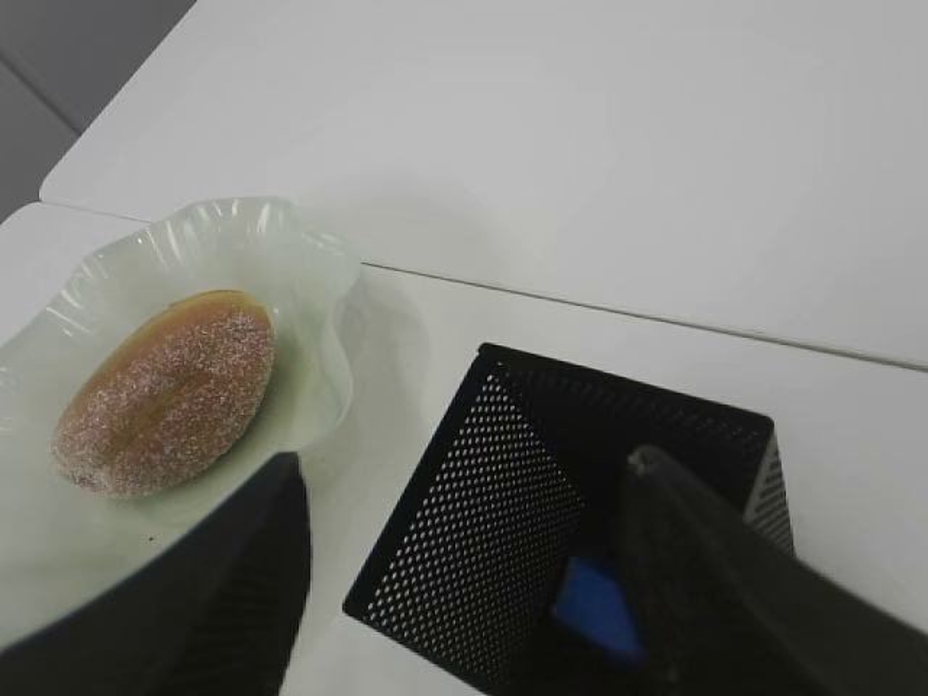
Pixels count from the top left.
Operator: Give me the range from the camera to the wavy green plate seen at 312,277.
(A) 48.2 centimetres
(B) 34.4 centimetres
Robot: B
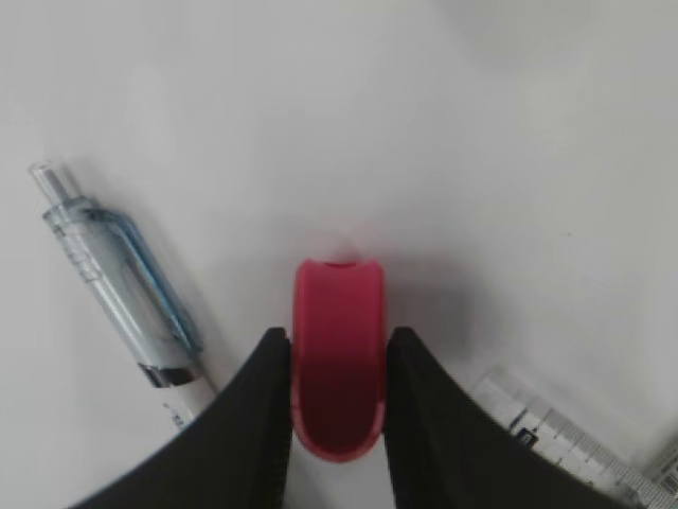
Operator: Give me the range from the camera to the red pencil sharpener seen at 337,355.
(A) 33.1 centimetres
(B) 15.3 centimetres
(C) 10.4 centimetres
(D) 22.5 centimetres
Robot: C
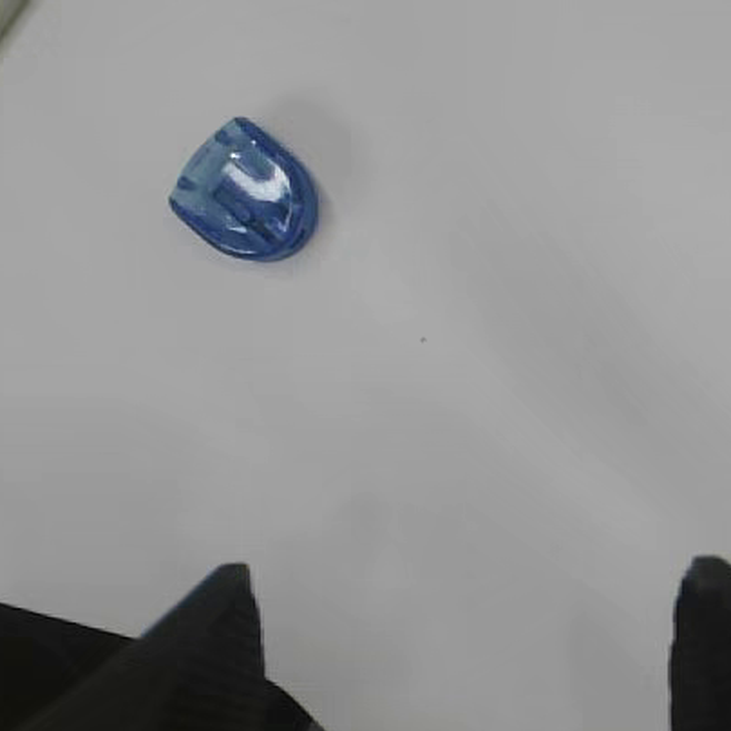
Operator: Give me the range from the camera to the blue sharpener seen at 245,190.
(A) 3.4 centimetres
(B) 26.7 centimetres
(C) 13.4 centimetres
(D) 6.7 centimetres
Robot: B
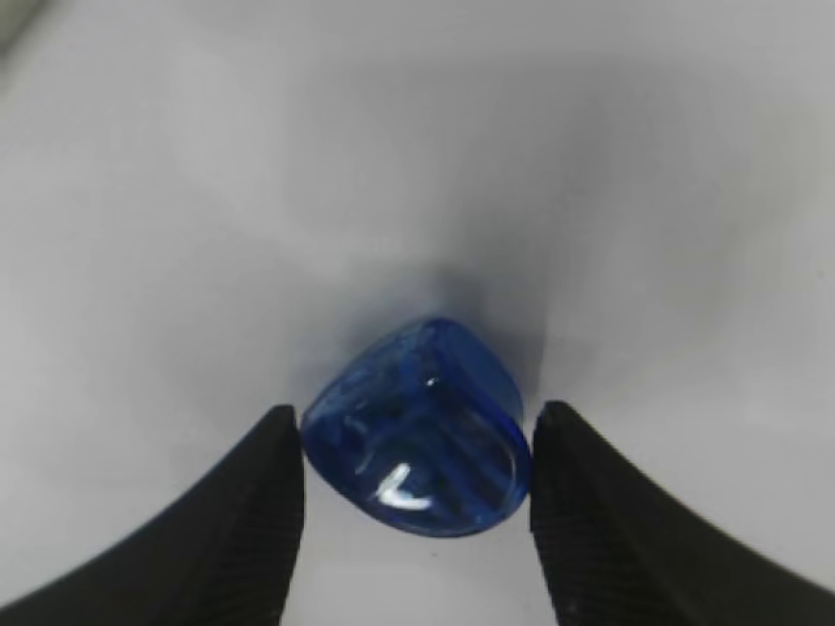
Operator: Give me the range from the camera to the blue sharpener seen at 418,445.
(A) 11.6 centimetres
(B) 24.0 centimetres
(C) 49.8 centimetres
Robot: A
